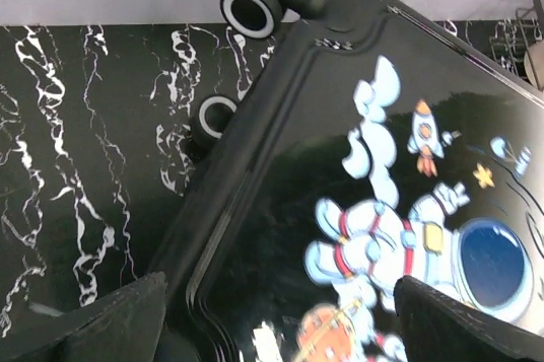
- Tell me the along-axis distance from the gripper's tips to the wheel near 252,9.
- About 0.272 m
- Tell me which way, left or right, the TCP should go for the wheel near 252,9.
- Left
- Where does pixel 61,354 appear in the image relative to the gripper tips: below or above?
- Below
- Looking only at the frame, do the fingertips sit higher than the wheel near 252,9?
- No
